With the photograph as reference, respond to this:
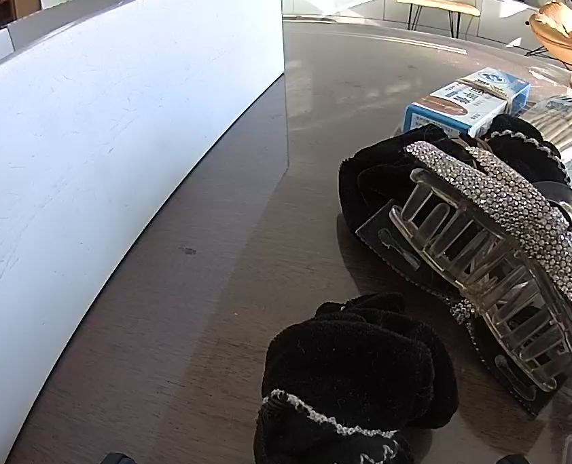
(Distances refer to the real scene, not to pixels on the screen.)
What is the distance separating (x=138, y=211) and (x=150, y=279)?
35 mm

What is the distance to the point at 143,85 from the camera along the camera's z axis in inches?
6.62

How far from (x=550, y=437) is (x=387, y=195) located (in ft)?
0.335

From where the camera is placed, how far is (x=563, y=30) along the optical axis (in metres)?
1.614

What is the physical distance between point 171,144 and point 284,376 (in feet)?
0.484

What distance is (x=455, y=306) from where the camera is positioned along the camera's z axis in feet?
0.433

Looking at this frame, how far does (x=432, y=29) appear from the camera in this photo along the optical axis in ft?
7.888

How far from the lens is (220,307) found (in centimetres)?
15.2

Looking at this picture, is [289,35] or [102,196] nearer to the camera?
[102,196]

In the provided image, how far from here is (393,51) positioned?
16.01 inches

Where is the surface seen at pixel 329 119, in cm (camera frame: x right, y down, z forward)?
(2.8, -7.5, 27.0)

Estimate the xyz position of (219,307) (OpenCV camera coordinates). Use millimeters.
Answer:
(-25, 28, 152)

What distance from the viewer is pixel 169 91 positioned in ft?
0.622

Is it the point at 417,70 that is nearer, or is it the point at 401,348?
the point at 401,348

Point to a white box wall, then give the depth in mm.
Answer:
[17, 195], 112 mm

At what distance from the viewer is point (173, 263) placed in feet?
0.565

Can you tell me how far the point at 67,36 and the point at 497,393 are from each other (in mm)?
188

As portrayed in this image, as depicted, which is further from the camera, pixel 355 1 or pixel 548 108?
pixel 355 1
